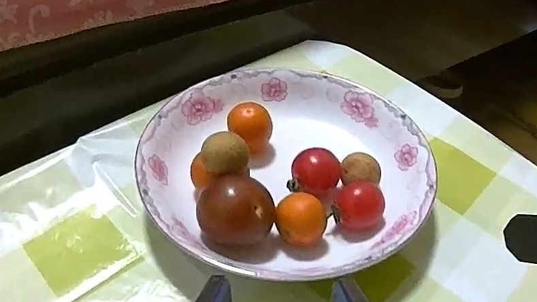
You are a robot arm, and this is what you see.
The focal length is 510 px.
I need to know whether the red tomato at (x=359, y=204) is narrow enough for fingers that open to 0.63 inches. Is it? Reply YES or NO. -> NO
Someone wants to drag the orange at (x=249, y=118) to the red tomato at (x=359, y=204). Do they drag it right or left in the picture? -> right
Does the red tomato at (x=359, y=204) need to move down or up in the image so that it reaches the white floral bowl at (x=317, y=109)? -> up
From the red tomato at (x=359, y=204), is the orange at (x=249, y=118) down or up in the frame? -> up
